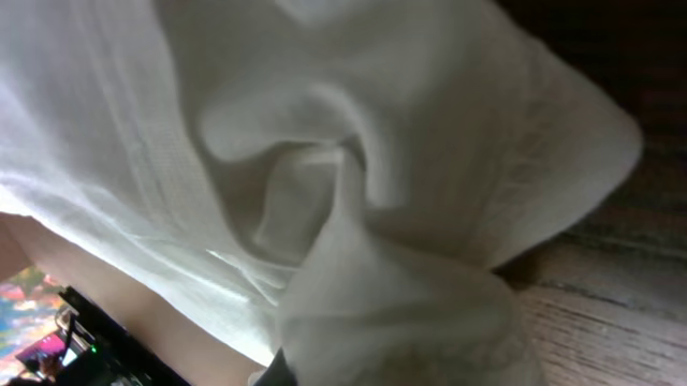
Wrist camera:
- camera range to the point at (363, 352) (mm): 67
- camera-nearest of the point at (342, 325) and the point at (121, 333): point at (342, 325)
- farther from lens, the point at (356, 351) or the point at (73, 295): point at (73, 295)
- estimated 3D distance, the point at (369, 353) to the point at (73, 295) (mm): 730
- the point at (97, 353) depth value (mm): 490
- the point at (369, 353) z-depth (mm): 67
